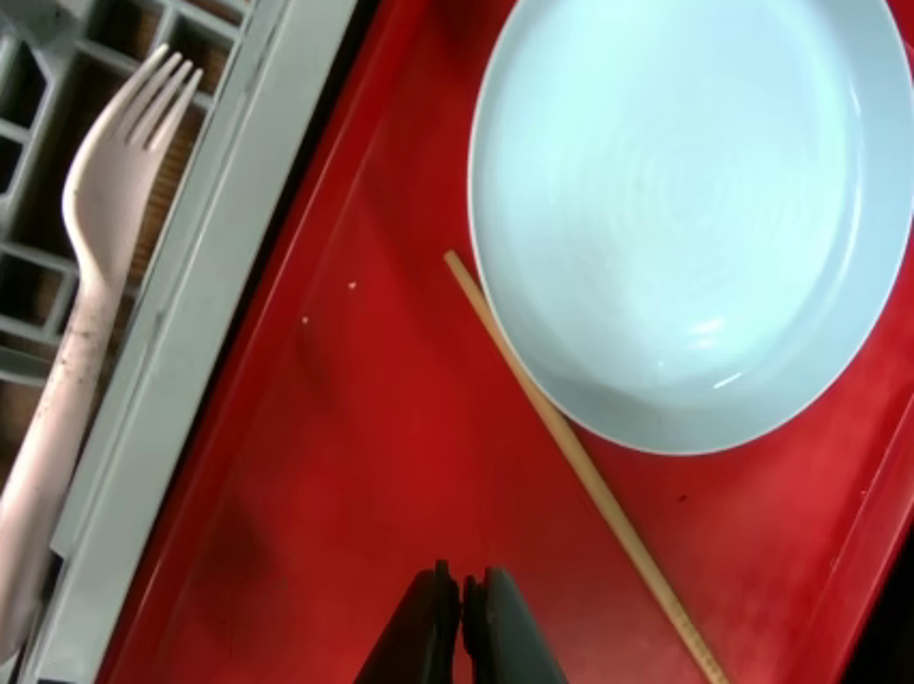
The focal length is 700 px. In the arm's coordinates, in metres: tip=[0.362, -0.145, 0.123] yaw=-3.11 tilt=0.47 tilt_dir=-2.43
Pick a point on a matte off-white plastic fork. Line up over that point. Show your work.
Matte off-white plastic fork: at (71, 380)
Spot straight below the gripper: (310, 402)
Gap right in the image: about -0.061 m
Gap up in the image: about 0.016 m
Image right, in the arm's axes = (cos(yaw), sin(yaw)) = (cos(-3.11), sin(-3.11)) = (-1.000, -0.032)
Image up, in the arm's axes = (-sin(yaw), cos(yaw)) = (0.032, -1.000)
Move = gap right * image right + gap up * image up = -0.061 * (-1.000, -0.032) + 0.016 * (0.032, -1.000) = (0.062, -0.014) m
Target = tip + move = (0.362, -0.145) + (0.062, -0.014) = (0.424, -0.159) m
Distance to move = sqrt(0.062^2 + (-0.014)^2) = 0.064 m
Lined up before the move (within 0.02 m)? 0.064 >= 0.02, so no
